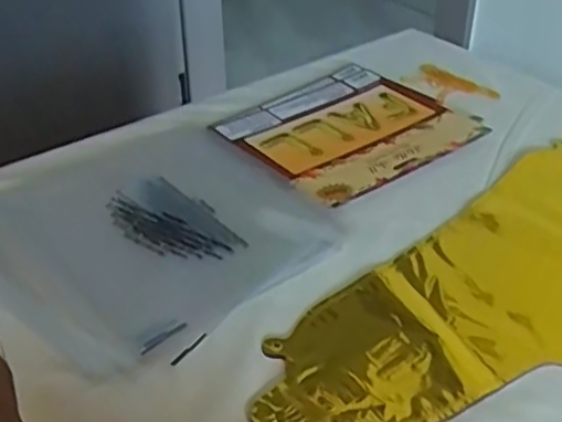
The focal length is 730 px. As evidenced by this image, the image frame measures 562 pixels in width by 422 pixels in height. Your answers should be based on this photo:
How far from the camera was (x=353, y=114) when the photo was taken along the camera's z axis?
685mm

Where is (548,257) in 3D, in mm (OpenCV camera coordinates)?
(190, 33, 519)

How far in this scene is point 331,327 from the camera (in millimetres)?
466

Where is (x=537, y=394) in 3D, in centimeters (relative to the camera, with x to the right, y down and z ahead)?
(14.7, 10.6, 41.9)

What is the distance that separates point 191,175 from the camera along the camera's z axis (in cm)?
59.6

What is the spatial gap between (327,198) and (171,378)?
0.21 metres

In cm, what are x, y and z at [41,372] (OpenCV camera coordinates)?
(-14.5, 9.8, 43.7)

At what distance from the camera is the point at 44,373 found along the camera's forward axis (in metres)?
0.44

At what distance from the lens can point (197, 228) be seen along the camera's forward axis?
53.0cm

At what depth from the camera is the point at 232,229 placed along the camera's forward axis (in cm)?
52.9

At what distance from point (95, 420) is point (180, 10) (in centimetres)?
168.6

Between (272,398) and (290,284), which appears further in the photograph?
(290,284)

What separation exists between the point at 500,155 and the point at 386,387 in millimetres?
283

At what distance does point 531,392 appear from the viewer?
0.42 m

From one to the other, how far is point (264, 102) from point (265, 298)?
0.931ft

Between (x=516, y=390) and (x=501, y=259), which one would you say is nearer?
(x=516, y=390)

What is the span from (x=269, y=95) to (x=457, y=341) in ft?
1.14

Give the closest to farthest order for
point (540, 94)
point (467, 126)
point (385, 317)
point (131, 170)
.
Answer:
point (385, 317) < point (131, 170) < point (467, 126) < point (540, 94)

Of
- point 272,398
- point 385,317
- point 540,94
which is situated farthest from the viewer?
point 540,94

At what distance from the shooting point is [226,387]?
1.364 ft

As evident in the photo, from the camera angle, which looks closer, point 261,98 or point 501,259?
point 501,259

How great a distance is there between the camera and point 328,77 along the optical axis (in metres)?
0.75

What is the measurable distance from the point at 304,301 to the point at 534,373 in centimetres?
14.7
